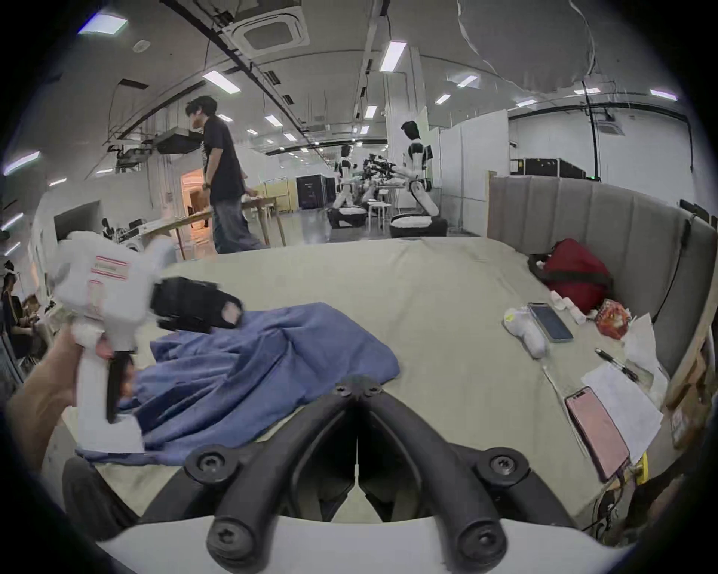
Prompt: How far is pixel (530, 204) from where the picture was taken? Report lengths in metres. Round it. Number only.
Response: 0.64

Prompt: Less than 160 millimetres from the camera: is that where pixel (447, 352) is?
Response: Nope.

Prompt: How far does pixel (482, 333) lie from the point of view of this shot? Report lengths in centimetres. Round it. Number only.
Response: 36

